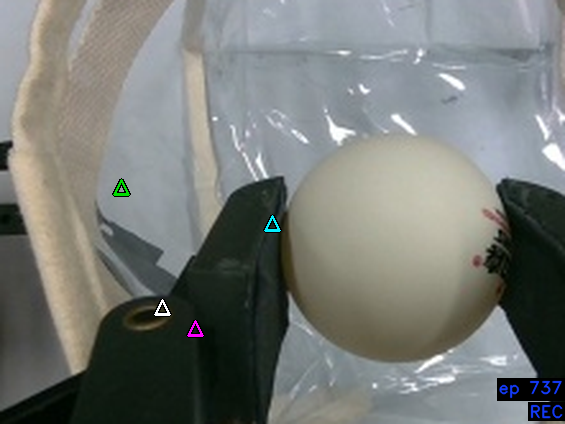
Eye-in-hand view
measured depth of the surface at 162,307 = 2.9 inches
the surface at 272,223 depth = 3.5 inches
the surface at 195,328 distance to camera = 2.8 inches
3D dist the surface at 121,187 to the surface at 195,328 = 9.2 inches
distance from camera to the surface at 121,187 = 11.5 inches
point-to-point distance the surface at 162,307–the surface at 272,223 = 0.9 inches
